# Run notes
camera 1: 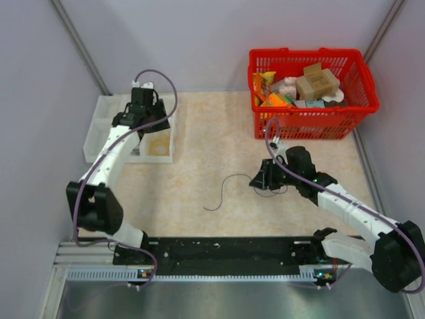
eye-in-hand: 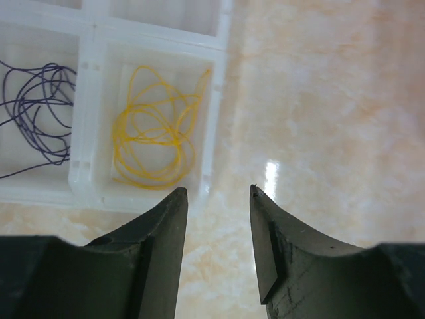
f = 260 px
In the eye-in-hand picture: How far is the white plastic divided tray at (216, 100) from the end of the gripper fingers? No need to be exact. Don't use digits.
five inches
